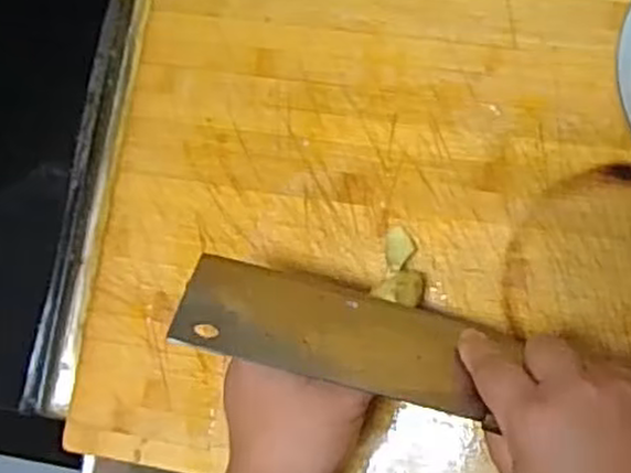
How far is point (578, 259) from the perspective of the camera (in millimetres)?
473

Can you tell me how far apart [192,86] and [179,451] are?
23.8 cm

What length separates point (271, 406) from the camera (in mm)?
396

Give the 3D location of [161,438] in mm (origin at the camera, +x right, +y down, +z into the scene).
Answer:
(-96, 128, 516)

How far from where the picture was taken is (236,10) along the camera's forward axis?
54.8cm

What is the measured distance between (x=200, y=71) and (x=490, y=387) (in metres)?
0.299

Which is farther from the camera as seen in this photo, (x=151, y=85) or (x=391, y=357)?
(x=151, y=85)

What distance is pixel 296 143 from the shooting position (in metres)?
0.525

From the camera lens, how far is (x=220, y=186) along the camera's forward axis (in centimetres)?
53.2

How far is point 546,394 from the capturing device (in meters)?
0.343

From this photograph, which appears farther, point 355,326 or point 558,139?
point 558,139

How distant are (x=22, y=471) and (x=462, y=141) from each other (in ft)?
4.145

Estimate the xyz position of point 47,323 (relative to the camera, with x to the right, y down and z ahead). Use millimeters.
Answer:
(-176, 59, 553)

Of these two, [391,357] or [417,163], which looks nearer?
[391,357]

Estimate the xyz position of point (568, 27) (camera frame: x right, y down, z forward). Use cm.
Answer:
(16.1, -13.2, 49.8)

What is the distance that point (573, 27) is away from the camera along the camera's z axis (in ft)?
1.631

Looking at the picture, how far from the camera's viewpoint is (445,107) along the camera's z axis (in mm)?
505

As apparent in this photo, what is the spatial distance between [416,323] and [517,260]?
0.099 m

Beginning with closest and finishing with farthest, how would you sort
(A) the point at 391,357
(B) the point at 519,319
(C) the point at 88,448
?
(A) the point at 391,357, (B) the point at 519,319, (C) the point at 88,448

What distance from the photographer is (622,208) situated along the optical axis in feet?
1.545

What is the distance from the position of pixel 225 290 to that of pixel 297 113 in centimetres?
16.9

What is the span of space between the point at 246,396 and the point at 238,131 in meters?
0.197

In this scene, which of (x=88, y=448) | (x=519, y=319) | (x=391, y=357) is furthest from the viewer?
(x=88, y=448)
